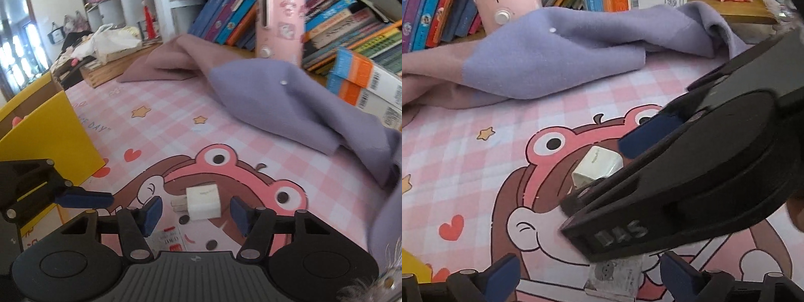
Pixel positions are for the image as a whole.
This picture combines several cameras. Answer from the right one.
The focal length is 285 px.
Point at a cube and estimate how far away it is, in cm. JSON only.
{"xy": [597, 167], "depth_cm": 19.3}
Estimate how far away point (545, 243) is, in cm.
19.3
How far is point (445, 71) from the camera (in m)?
0.26
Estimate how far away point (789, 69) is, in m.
0.06
